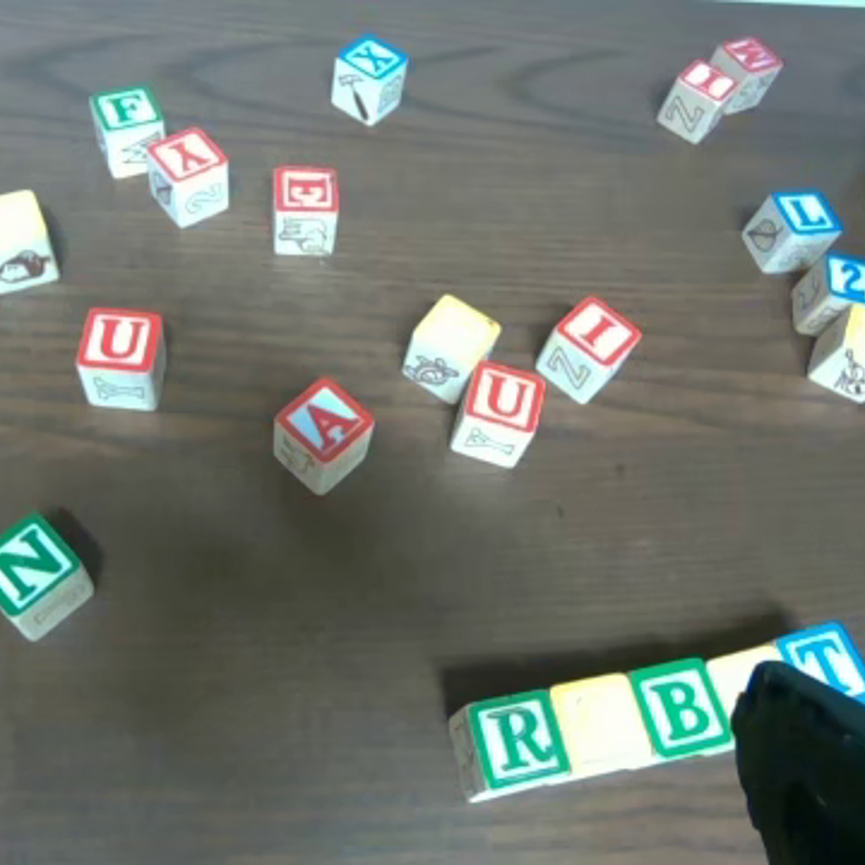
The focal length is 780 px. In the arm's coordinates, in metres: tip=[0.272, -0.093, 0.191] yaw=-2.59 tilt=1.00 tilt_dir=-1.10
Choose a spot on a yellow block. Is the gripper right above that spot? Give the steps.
Yellow block: pixel (604, 729)
Where the gripper would land: (265, 832)
Gap right in the picture ≈ 0.111 m
Gap up in the picture ≈ 0.030 m
Picture right, in the arm's axes = (cos(yaw), sin(yaw)) = (cos(-2.59), sin(-2.59)) = (-0.852, -0.524)
Picture up, in the arm's axes = (-sin(yaw), cos(yaw)) = (0.524, -0.852)
Move = gap right * picture right + gap up * picture up = 0.111 * (-0.852, -0.524) + 0.030 * (0.524, -0.852) = (-0.079, -0.084) m
Target = tip + move = (0.272, -0.093) + (-0.079, -0.084) = (0.193, -0.177) m
Length of the move = sqrt((-0.079)^2 + (-0.084)^2) = 0.115 m
Lined up (within 0.02 m)? 0.115 >= 0.02, so no
